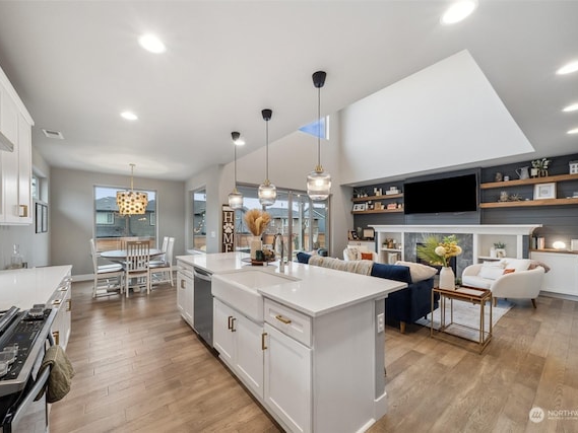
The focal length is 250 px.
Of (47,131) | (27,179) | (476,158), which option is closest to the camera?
(27,179)

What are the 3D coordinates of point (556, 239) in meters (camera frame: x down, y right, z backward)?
(0.45, 5.11, -5.03)

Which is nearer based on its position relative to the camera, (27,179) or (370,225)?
(27,179)

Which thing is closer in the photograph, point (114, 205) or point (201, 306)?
point (201, 306)

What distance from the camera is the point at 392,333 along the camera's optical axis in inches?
126

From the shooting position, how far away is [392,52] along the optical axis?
1881 mm

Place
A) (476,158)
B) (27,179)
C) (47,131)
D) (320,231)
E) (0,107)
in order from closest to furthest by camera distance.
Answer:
(0,107), (27,179), (47,131), (476,158), (320,231)

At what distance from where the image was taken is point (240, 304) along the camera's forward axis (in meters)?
1.97

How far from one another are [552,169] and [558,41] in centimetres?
456

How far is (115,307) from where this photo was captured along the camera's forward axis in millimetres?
3947

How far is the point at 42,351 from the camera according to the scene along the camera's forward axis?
1023 millimetres

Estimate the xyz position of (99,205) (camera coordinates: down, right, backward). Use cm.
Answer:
(-27, -469, -598)

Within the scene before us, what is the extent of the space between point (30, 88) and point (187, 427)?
10.5 feet

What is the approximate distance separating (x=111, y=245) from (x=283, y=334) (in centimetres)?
632

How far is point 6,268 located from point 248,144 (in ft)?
11.5

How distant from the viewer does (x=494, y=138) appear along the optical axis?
4.97m

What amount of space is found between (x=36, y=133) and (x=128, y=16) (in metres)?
3.14

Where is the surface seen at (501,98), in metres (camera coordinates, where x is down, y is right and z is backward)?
(-1.25, 2.23, -2.75)

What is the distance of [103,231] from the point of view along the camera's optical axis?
19.8 ft

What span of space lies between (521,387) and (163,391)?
296 cm

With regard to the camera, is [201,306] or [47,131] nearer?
[201,306]

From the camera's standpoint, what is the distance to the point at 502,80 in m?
2.35

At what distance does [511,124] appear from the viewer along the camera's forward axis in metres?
4.70
